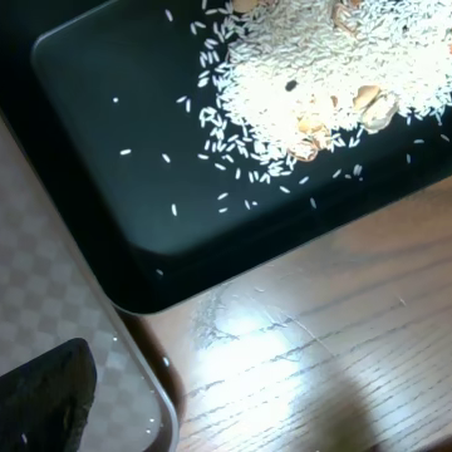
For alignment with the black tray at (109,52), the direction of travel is left.
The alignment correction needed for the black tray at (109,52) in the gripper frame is 0.109 metres left and 0.064 metres up.
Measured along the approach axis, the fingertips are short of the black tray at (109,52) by 0.195 metres.
